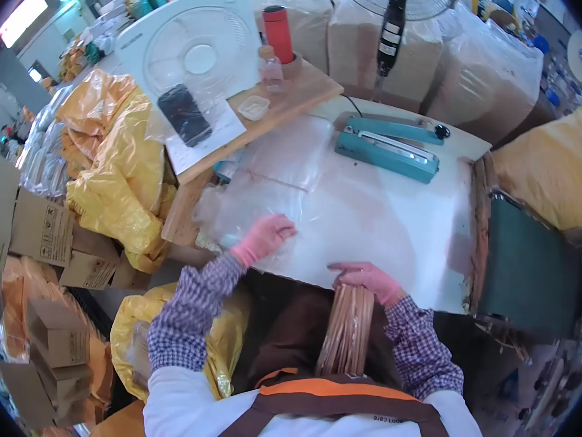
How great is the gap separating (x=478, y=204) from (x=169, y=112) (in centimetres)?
93.0

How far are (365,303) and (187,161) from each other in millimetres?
520

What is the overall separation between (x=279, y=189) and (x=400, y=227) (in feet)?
1.103

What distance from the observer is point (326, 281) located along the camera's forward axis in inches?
21.13

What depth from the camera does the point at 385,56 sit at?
1.684ft

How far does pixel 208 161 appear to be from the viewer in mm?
515

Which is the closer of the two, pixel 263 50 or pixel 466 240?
pixel 263 50

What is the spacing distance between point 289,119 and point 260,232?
32.1 cm

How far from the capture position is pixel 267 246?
1.376 feet

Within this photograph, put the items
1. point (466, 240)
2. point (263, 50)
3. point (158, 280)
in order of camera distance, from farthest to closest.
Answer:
1. point (158, 280)
2. point (466, 240)
3. point (263, 50)

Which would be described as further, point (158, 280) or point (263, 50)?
point (158, 280)

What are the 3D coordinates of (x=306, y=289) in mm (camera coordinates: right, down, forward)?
(42, 191, 589)

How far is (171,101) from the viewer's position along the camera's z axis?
0.412m

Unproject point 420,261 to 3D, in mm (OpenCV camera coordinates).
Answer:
(358, 120, 540)

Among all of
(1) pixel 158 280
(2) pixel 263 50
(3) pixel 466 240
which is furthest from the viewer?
(1) pixel 158 280

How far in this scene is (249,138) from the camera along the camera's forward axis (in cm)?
52.7

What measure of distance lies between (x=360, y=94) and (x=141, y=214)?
1020 mm

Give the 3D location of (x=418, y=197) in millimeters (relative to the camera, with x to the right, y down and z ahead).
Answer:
(380, -59, 588)

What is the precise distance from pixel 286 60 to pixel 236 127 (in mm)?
239

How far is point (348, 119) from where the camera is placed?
0.563 m

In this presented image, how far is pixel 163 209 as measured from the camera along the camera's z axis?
0.678m

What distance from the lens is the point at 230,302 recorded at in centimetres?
107.8
